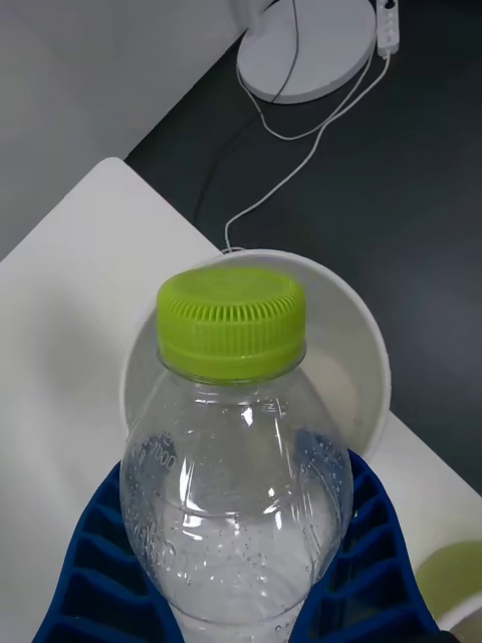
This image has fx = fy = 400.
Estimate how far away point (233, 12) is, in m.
1.69
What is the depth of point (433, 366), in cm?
114.0
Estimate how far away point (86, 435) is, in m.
0.58
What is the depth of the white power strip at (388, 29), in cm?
147.3
